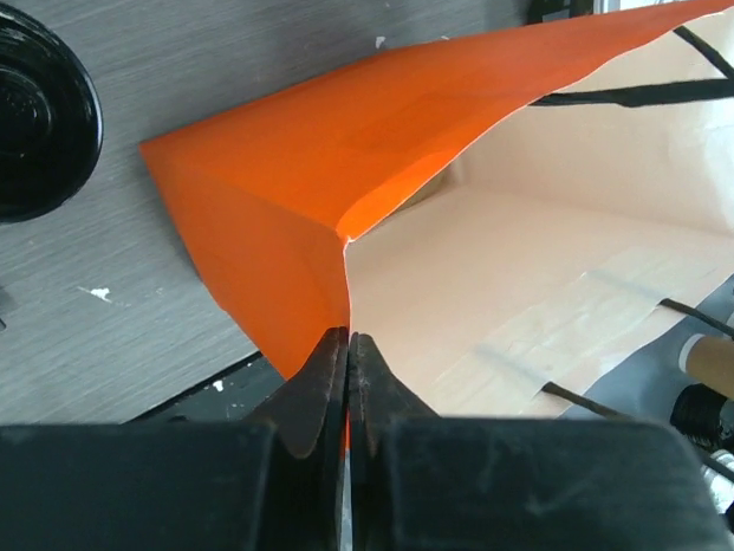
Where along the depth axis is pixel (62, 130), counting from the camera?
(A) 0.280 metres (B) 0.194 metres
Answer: (A)
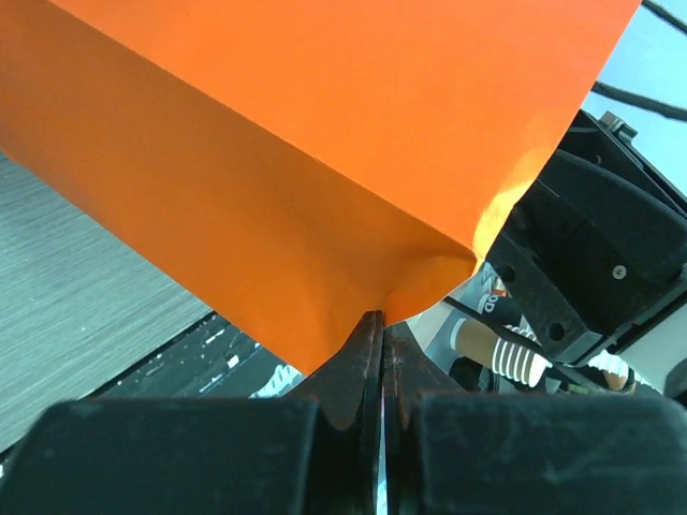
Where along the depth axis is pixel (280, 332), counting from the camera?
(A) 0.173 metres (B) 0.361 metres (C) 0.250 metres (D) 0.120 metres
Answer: (A)
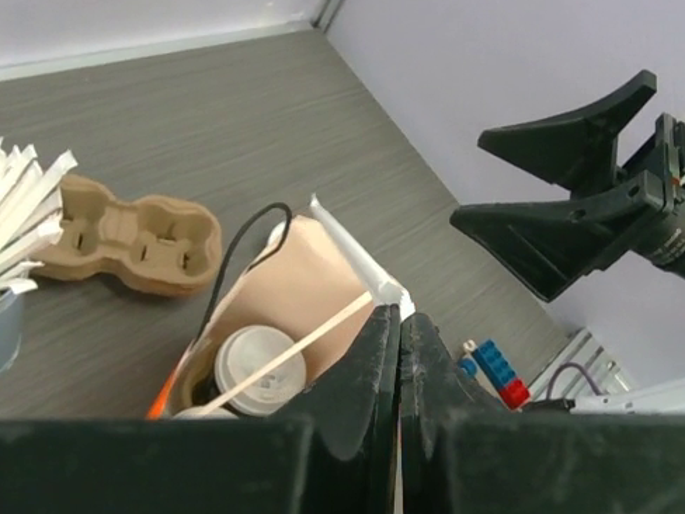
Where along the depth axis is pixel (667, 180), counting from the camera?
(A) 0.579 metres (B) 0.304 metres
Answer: (B)
